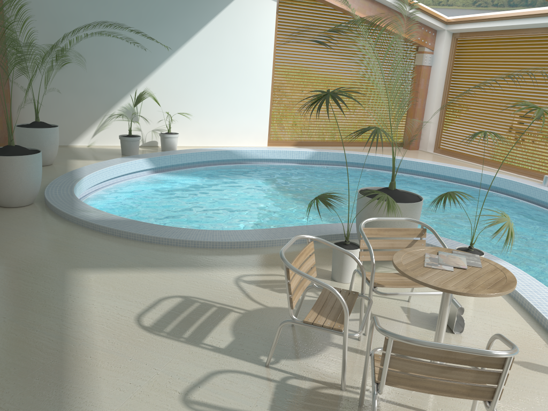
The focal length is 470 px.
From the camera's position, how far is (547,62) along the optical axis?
984cm

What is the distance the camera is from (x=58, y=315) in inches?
133

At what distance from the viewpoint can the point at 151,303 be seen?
11.9 feet

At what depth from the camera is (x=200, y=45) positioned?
1023 centimetres

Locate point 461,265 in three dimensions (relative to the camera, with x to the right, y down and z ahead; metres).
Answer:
(1.13, 0.36, 2.86)

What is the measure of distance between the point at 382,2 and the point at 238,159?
16.6 ft

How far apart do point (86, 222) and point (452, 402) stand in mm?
3992

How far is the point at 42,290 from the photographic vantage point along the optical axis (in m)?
3.71

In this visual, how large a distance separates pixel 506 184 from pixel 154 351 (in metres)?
8.31

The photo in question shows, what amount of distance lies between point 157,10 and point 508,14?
7301 mm

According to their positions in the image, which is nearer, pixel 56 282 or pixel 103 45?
pixel 56 282

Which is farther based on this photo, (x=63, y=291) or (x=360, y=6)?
(x=360, y=6)

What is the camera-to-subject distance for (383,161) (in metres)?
10.9

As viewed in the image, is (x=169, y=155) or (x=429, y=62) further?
(x=429, y=62)

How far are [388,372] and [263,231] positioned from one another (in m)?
3.14

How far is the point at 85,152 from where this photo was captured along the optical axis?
930 centimetres

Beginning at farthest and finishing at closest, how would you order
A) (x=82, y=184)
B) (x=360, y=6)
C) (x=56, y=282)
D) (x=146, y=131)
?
1. (x=360, y=6)
2. (x=146, y=131)
3. (x=82, y=184)
4. (x=56, y=282)

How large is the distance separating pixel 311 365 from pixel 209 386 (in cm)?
67

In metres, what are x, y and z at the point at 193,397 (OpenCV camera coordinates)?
(-0.44, 1.07, 2.64)

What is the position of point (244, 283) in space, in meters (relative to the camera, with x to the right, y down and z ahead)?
(-0.26, 0.67, 4.08)

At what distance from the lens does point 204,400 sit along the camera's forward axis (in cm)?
262

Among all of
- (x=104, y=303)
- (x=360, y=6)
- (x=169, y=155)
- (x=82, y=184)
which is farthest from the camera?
(x=360, y=6)

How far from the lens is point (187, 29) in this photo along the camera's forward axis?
10.0m
